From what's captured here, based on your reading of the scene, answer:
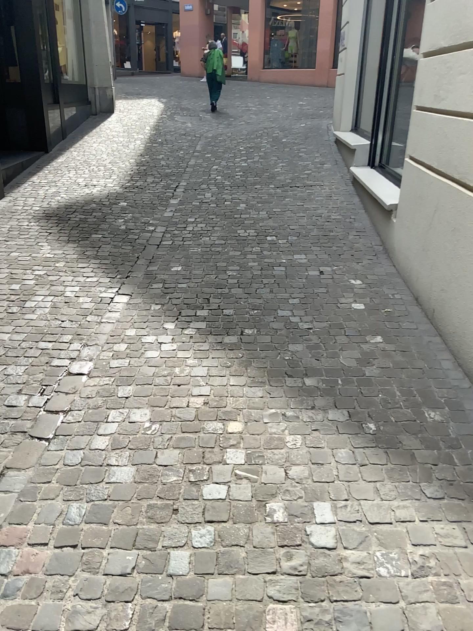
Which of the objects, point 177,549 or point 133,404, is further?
point 133,404

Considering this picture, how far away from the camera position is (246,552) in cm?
180

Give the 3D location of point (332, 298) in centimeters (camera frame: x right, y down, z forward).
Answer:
(71, -8, 384)

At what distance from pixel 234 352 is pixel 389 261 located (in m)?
2.01

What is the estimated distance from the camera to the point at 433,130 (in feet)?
11.3

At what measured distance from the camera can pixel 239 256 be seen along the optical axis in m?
4.65

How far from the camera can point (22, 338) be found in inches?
128

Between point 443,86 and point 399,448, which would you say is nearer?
point 399,448

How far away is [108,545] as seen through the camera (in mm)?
1828

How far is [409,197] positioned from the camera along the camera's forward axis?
395cm

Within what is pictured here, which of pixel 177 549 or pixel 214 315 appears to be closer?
pixel 177 549

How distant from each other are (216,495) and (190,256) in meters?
2.89

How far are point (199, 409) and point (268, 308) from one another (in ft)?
4.19

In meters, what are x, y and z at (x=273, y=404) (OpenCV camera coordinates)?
(0.19, 0.48, 2.62)

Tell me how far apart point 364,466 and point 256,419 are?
0.56 meters

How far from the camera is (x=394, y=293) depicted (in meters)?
3.93

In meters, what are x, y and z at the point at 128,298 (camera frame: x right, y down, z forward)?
(-0.79, -0.08, 3.85)

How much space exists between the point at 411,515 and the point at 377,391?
85cm

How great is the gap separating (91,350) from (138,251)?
70.8 inches

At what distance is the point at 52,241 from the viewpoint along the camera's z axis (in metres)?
4.98

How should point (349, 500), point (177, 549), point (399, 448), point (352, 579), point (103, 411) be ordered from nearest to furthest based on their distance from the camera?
point (352, 579)
point (177, 549)
point (349, 500)
point (399, 448)
point (103, 411)

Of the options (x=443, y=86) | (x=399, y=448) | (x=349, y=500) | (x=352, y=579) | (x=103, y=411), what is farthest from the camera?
(x=443, y=86)

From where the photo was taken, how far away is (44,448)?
2.30m
